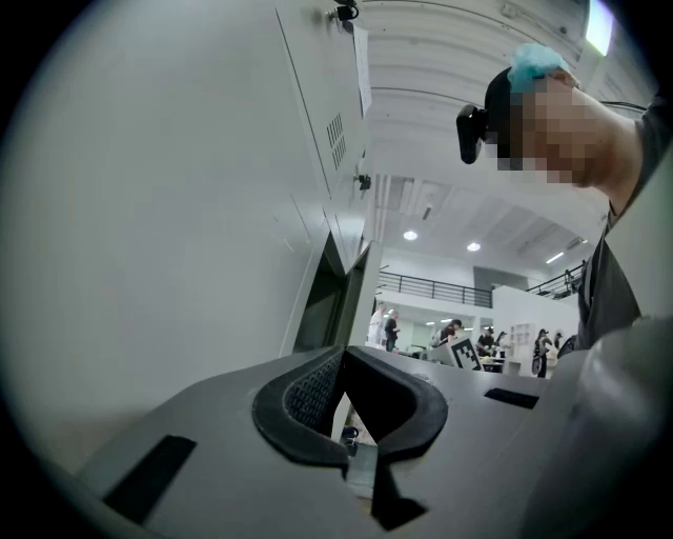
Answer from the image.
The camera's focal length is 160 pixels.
Can you see the railed gallery? True or false? Answer: True.
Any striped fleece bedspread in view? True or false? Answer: False.
between the spot at (264, 396) and the spot at (437, 211) which is further from camera Answer: The spot at (437, 211).
